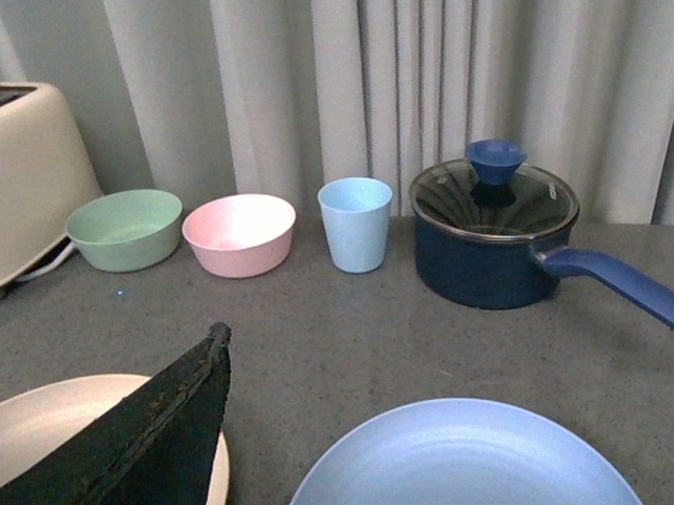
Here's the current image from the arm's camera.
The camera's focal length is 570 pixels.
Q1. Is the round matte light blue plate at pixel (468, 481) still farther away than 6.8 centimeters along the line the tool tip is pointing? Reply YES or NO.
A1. YES

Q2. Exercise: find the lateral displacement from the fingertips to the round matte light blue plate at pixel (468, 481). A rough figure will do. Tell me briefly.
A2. I'd say 3 centimeters to the right.

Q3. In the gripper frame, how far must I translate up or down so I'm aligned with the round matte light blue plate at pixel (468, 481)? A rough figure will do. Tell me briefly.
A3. The gripper should go 27 centimeters down.

